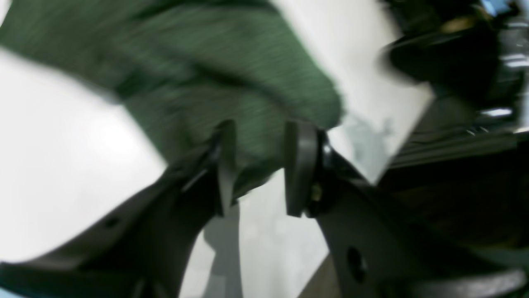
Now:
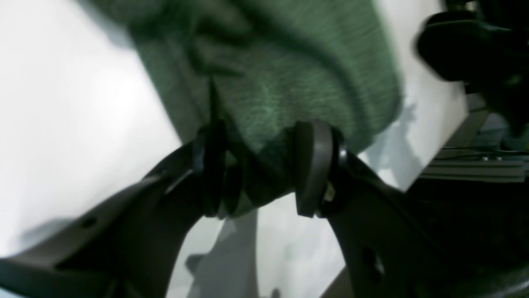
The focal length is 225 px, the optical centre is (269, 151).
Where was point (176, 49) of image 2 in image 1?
[153, 97]
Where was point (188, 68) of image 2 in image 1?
[163, 109]
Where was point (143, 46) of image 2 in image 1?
[128, 100]
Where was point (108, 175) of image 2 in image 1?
[117, 194]
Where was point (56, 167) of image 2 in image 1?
[80, 193]
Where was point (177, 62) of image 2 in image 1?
[155, 106]
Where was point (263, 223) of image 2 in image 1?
[246, 217]
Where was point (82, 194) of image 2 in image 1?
[101, 210]
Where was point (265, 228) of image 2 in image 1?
[248, 221]
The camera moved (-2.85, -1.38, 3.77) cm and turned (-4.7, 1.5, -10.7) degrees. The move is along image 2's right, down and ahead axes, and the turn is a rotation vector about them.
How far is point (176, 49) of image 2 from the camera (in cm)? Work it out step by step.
Match in image 1: (153, 97)
Lens distortion: small
Corrected for the turn = (153, 97) rotated by (4.7, -1.5, 10.7) degrees = (156, 54)
Shift in x = 156 - 176 = -20 px
Pixels from centre = 156 - 269 = -113 px
Depth = (focal length * move right - pixels from centre * move ahead) / shift = (225 * (-2.85) - (-113) * 3.77) / (-20) = (-641.25 - (-426.01)) / (-20) = -215.24 / (-20) = 10.8 cm
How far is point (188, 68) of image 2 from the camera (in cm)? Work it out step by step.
Match in image 1: (163, 109)
Lens distortion: small
Corrected for the turn = (163, 109) rotated by (4.7, -1.5, 10.7) degrees = (165, 69)
Shift in x = 165 - 188 = -23 px
Pixels from centre = 165 - 269 = -104 px
Depth = (focal length * move right - pixels from centre * move ahead) / shift = (225 * (-2.85) - (-104) * 3.77) / (-23) = (-641.25 - (-392.08)) / (-23) = -249.17 / (-23) = 10.8 cm
